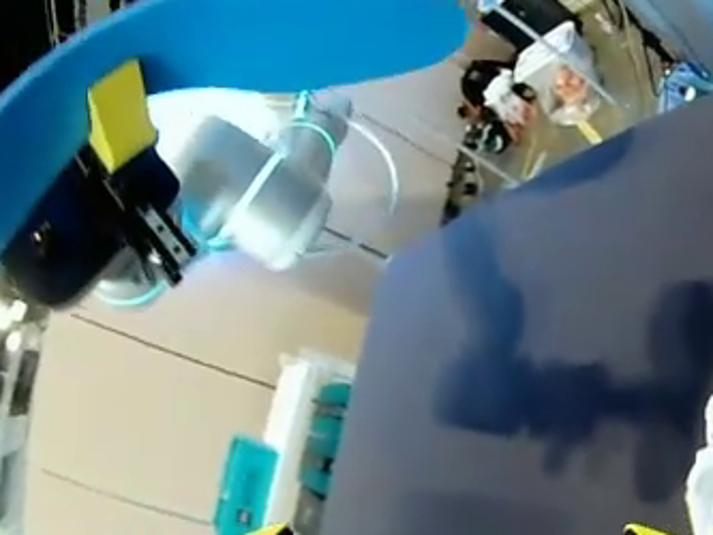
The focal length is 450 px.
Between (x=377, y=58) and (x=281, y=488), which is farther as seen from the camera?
(x=281, y=488)

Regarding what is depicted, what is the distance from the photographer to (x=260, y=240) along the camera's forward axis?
41.1 centimetres

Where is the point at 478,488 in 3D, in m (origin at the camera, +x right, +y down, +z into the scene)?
(0.145, 0.272, 0.496)

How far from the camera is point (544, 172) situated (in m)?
0.662

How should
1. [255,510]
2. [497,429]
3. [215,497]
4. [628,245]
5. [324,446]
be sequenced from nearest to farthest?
1. [628,245]
2. [497,429]
3. [255,510]
4. [324,446]
5. [215,497]

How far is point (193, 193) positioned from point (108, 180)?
0.581 feet

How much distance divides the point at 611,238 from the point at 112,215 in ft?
1.631

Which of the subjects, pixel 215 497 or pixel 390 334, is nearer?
pixel 390 334

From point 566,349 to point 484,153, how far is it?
2.415 m

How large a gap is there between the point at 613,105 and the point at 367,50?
2.052 metres

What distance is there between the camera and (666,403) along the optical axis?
0.318m

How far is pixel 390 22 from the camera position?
0.182m

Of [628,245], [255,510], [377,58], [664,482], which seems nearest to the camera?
[377,58]

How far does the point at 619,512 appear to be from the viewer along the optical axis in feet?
1.006

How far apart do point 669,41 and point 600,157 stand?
1.402ft

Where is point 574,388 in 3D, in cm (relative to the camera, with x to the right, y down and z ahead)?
(23.1, 12.5, 42.9)

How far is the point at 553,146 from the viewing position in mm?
2079

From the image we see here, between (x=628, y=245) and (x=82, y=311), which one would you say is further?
(x=82, y=311)

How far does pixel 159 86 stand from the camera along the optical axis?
0.531 feet

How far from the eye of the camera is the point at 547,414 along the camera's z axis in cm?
45.0

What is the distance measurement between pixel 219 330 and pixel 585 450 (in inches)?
76.73

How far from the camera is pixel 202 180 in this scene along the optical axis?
1.276 ft

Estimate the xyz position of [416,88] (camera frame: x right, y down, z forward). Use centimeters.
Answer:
(32.5, -115.6, 273.9)
